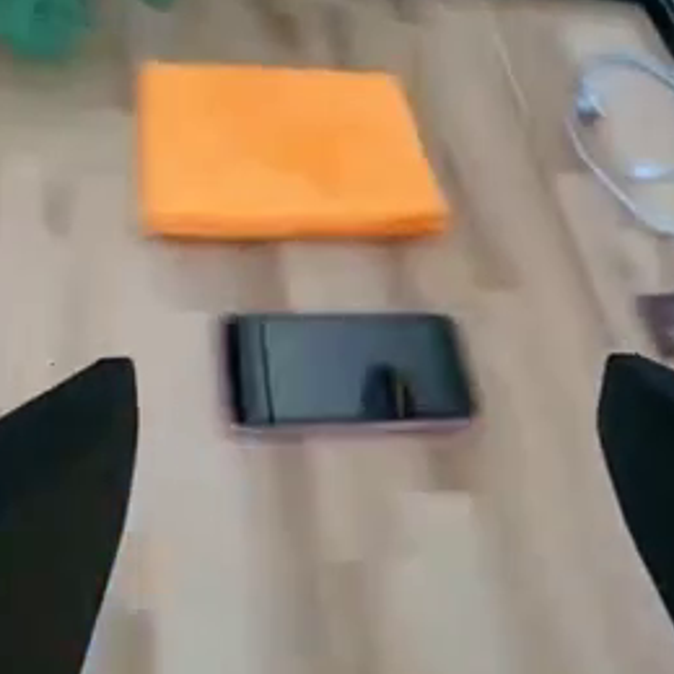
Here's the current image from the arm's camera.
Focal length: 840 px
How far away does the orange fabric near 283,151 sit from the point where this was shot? About 569 millimeters
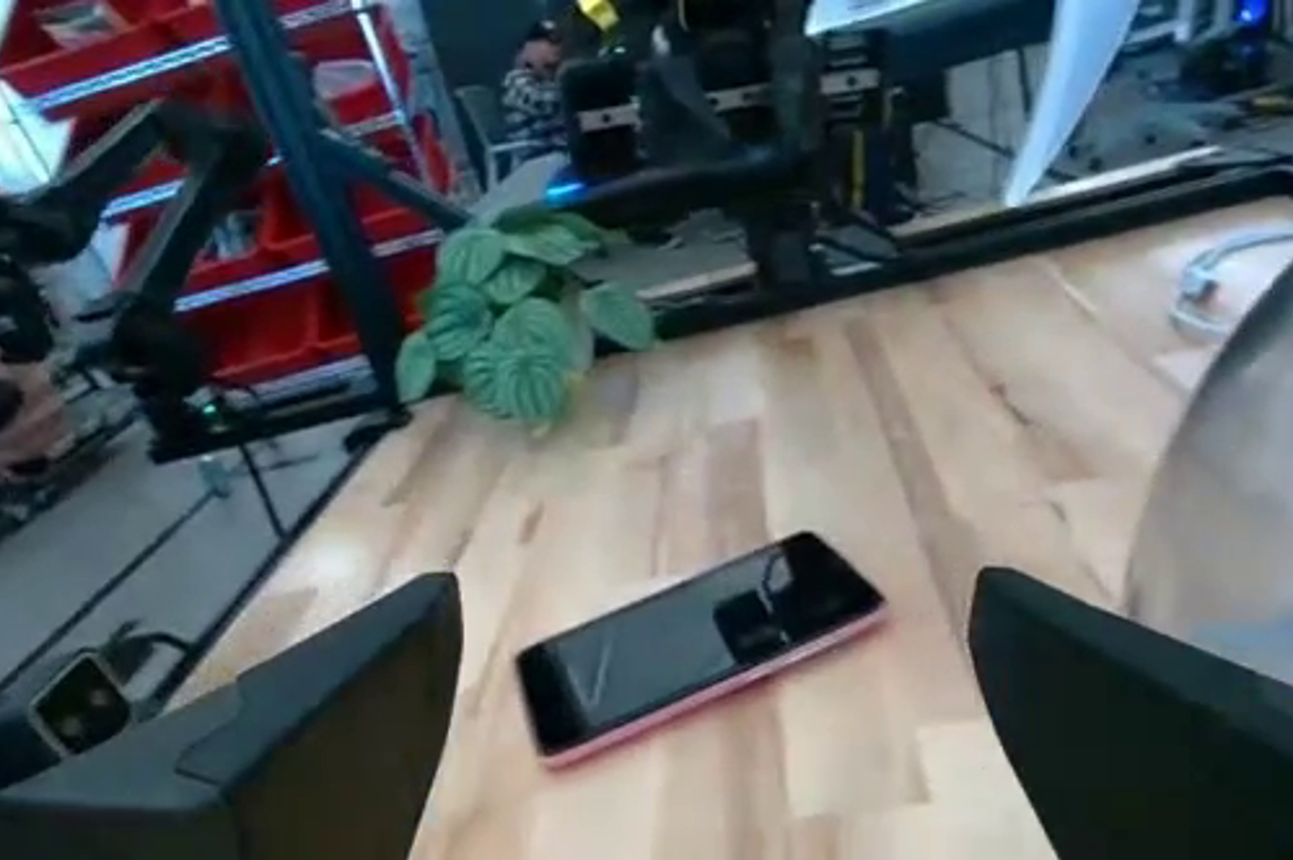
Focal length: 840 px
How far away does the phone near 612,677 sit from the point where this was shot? About 357 millimeters
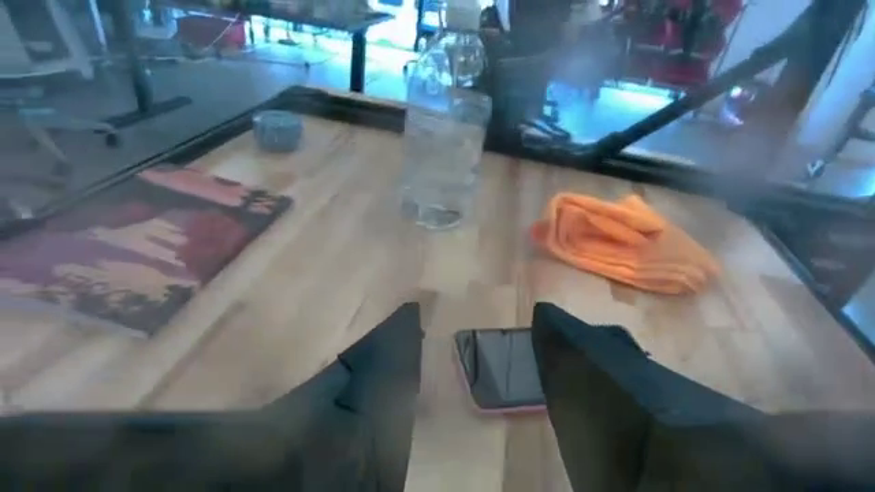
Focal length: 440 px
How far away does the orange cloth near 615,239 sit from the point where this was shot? About 468 millimeters
